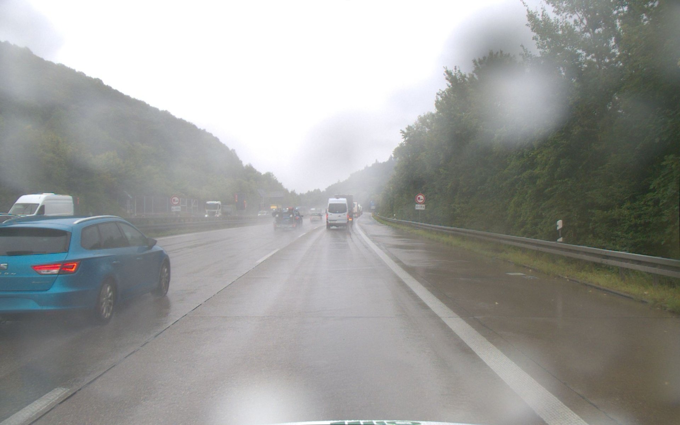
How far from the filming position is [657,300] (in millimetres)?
9476

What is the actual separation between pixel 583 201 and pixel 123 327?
18.9 metres

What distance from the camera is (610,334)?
7.16 m

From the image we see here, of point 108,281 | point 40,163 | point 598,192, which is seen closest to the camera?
point 108,281

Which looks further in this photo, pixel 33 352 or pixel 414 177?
pixel 414 177

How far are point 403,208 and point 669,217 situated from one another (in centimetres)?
2812

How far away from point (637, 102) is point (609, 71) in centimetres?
322

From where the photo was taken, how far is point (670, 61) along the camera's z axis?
15261 millimetres

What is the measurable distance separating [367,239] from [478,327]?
37557 mm

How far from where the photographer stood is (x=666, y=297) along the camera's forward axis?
9603 mm

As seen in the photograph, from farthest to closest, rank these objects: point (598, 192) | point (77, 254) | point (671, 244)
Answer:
1. point (598, 192)
2. point (671, 244)
3. point (77, 254)

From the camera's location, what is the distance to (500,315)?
8.42 metres

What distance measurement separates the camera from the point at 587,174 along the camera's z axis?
2223cm

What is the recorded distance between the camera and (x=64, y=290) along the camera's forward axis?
6206 mm

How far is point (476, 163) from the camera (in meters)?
39.2

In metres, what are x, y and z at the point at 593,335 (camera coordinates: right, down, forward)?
(3.06, 1.49, 7.07)

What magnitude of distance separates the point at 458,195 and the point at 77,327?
3977 cm

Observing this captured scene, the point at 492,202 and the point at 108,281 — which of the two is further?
the point at 492,202

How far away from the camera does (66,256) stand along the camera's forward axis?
6551mm

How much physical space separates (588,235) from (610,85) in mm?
5840

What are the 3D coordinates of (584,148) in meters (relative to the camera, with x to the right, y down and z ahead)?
(10.42, -2.52, 24.96)

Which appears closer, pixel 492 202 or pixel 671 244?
pixel 671 244

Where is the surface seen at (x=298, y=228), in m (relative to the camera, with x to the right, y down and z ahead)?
(-3.57, 1.42, 42.98)
